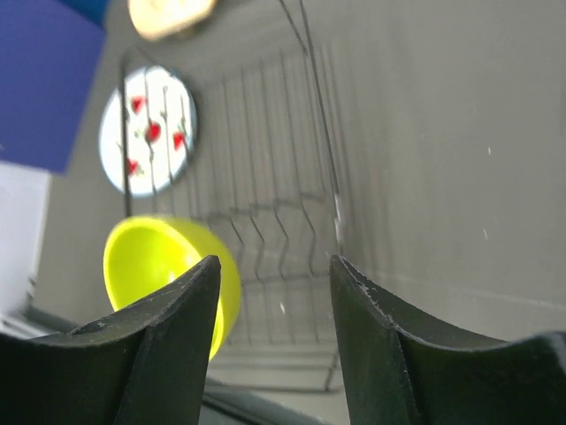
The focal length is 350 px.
(1) How far is the bowl near 164,266 from where the picture was taken in centimetres? A rough figure will do.
Solution: From the viewpoint of this photo, the bowl near 164,266 is 28 centimetres away.
(2) What's the extra depth of pixel 416,25 beyond pixel 207,312 in centimetres? A rough figure will do.
Solution: Relative to the camera, pixel 416,25 is deeper than pixel 207,312 by 28 centimetres.
(3) I want to know how far the bowl near 164,266 is from pixel 207,312. I need it in centimetres. A rough figure will do.
Solution: Between the bowl near 164,266 and pixel 207,312, the distance is 17 centimetres.
